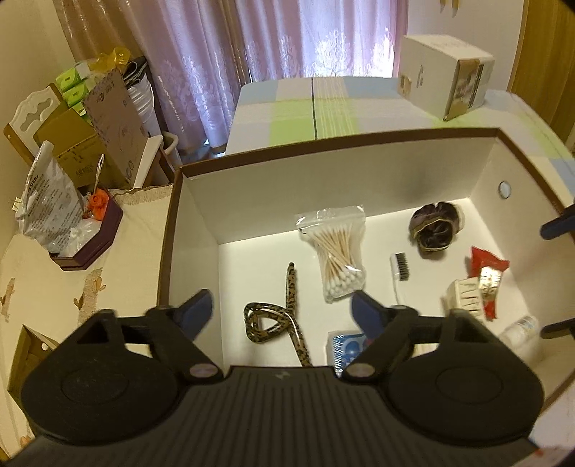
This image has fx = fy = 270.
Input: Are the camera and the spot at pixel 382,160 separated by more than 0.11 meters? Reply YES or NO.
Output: YES
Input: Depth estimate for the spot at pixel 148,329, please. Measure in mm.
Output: 76 millimeters
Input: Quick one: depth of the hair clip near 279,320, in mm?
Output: 236 millimeters
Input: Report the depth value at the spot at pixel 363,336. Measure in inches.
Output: 7.8 inches
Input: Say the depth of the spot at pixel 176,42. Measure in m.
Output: 1.059 meters
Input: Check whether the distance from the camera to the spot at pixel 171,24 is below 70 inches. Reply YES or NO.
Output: YES
